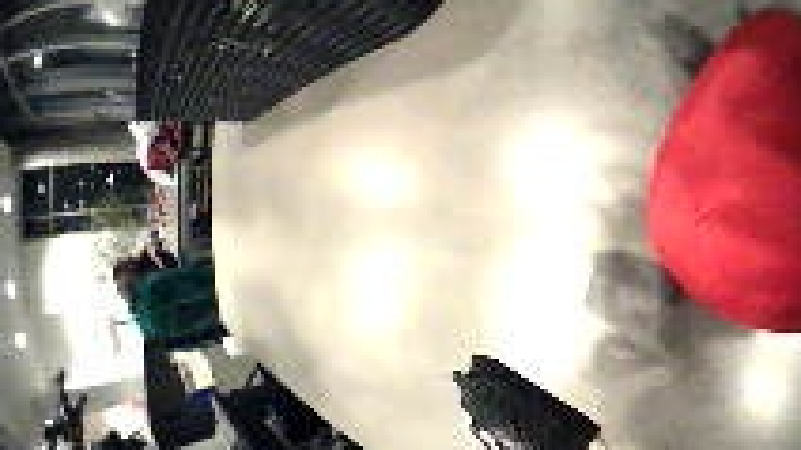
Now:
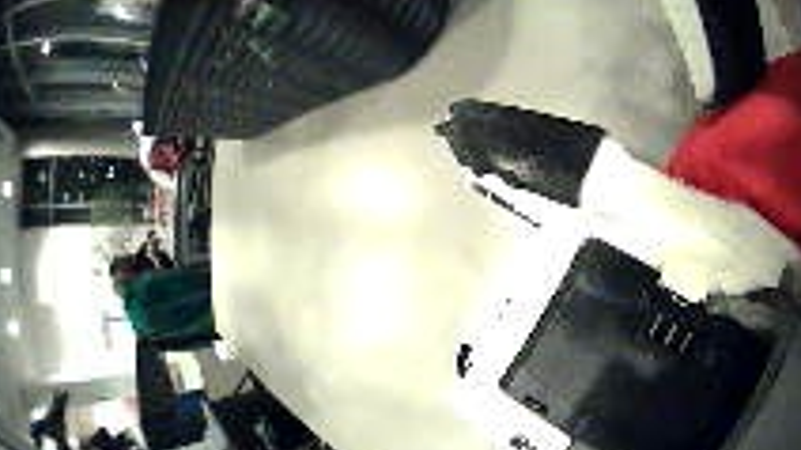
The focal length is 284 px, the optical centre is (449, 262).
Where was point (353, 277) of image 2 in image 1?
[360, 257]
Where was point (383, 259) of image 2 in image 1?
[391, 234]
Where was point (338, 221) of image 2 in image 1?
[342, 199]
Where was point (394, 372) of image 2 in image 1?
[407, 353]
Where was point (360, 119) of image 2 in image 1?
[363, 88]
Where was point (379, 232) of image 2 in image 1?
[386, 206]
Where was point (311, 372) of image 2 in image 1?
[321, 361]
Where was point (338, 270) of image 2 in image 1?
[344, 250]
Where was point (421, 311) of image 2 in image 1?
[433, 287]
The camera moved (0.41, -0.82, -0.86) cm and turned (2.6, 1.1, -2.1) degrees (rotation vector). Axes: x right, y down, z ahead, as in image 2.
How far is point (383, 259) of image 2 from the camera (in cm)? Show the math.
In image 1: (391, 234)
Lens distortion: small
Without the rotation = (391, 234) rotated by (-2.6, -1.1, 2.1) degrees = (386, 245)
Parallax in y = 245 − 259 = -14 px
Pixels from centre = 245 − 262 = -17 px
Depth = (focal length × move down − pixels from centre × move ahead) ÷ parallax = (284 × (-0.82) − (-17) × (-0.86)) ÷ (-14) = (-232.88 − 14.62) ÷ (-14) = -247.5 ÷ (-14) = 17.7 cm
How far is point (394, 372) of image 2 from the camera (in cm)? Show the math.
In image 1: (407, 353)
Lens distortion: small
Without the rotation = (407, 353) rotated by (-2.6, -1.1, 2.1) degrees = (397, 366)
Parallax in y = 366 − 372 = -6 px, too small to triangulate
Estimated depth ≈ 17.1 cm
